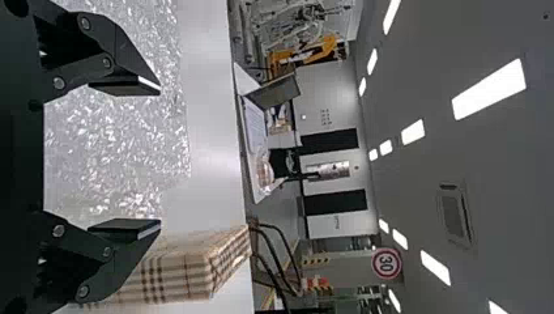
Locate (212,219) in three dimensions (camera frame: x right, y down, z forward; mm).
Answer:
(-116, 107, 477)

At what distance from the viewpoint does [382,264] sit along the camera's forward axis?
4532 millimetres

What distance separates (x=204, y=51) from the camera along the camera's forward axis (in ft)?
1.790

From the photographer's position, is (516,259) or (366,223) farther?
(366,223)

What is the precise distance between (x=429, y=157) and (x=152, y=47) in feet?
16.449

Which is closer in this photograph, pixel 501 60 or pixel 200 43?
pixel 200 43

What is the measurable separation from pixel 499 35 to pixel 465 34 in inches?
23.87

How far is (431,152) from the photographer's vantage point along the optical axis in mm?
4518

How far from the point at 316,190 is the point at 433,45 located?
7321 mm

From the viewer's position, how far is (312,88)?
35.692 ft

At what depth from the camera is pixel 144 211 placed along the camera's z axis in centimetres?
27.7

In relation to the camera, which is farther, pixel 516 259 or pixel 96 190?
pixel 516 259

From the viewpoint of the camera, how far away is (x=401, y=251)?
23.761ft

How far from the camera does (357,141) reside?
10.520 m

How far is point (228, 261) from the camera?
21.3 cm

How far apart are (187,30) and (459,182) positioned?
13.468 feet

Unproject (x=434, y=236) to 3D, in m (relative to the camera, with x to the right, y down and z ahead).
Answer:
(2.613, 1.375, 4.819)

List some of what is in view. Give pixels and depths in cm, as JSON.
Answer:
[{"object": "plaid box", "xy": [190, 264], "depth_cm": 18.5}]
